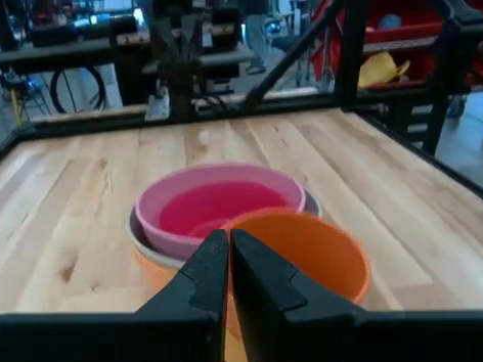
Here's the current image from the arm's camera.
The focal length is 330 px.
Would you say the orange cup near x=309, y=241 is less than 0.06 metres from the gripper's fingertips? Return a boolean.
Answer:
false
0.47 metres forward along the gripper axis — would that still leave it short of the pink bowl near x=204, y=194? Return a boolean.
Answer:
false
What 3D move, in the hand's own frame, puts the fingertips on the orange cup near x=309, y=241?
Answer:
right 0.054 metres, then down 0.040 metres, then forward 0.074 metres
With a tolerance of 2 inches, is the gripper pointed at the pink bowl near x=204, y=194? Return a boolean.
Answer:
false
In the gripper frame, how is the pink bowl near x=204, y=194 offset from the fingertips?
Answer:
left 0.006 metres, then down 0.076 metres, then forward 0.241 metres
